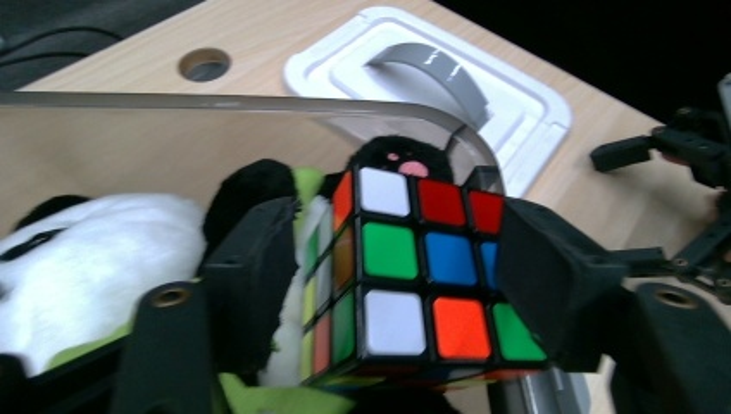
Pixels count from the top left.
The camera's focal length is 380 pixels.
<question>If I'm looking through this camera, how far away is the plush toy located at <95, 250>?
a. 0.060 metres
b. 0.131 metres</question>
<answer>b</answer>
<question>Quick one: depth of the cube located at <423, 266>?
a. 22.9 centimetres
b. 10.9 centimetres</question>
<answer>b</answer>
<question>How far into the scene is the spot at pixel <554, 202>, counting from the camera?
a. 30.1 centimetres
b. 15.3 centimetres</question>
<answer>a</answer>
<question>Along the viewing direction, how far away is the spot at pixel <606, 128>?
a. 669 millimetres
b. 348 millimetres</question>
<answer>b</answer>
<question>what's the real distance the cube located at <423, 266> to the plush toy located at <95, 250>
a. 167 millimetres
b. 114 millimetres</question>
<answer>b</answer>
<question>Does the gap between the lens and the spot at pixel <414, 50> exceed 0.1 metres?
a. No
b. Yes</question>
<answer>b</answer>
